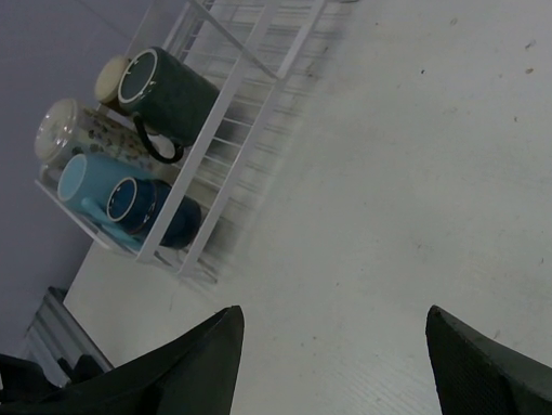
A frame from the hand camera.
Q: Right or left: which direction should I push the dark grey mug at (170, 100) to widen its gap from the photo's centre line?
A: left
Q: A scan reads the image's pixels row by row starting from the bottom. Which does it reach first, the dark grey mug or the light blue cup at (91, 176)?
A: the light blue cup
